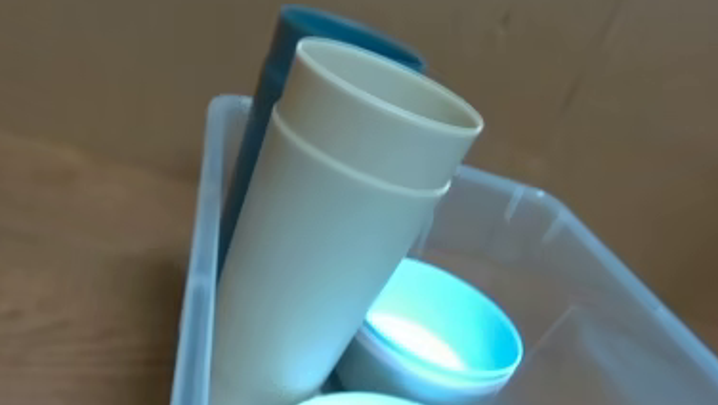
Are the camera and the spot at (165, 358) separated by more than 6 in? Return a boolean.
true

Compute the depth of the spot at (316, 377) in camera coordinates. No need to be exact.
about 13 in

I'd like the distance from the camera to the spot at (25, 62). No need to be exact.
about 21 in

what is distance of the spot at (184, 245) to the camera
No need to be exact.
about 19 in

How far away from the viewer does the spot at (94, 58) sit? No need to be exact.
about 21 in

